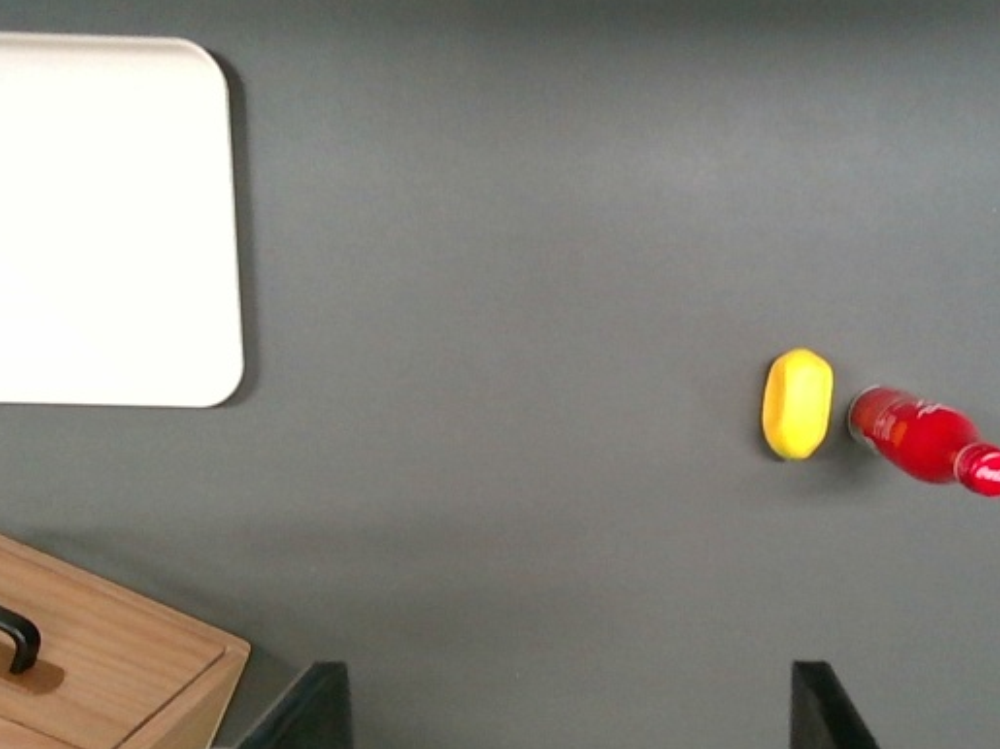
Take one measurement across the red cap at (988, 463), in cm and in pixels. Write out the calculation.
Physical size ≈ 2.7 cm
Edges: (975, 491), (997, 448)
Size in pixels = √((997 − 975)² + (491 − 448)²) = 48 px
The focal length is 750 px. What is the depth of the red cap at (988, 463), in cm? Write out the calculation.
Distance from the camera = focal length × physical size / size in pixels = 750 × 2.7 / 48 = 42.2 cm
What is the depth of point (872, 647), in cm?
62.2
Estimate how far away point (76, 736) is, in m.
0.46
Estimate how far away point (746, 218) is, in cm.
56.5
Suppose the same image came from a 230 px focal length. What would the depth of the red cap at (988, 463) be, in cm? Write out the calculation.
Distance from the camera = focal length × physical size / size in pixels = 230 × 2.7 / 48 = 12.9 cm
